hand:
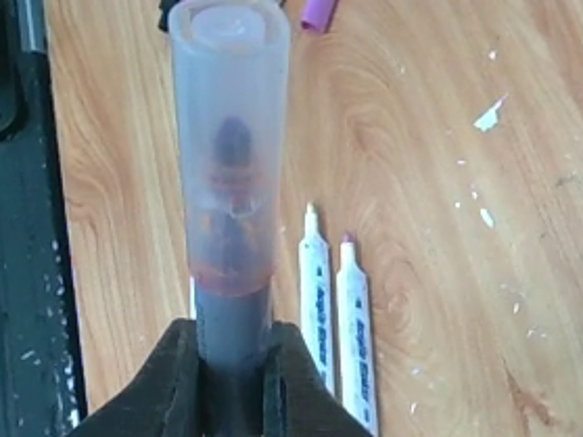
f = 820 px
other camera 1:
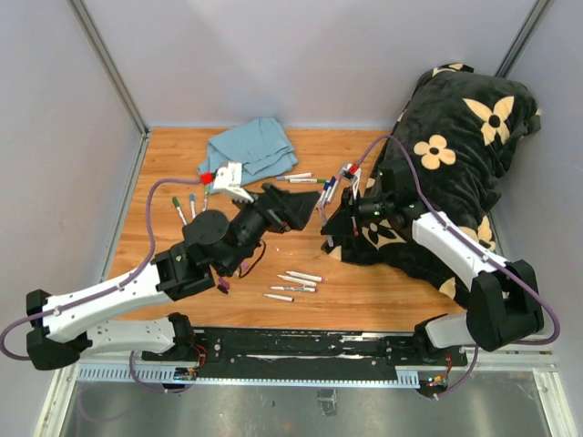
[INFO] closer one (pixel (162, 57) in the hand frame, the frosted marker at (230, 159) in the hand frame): The frosted marker at (230, 159) in the hand frame.
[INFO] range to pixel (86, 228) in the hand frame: 429mm.
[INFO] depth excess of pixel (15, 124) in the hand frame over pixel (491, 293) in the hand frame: 168mm.
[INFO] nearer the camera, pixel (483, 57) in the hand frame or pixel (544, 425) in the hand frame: Pixel (544, 425) in the hand frame.
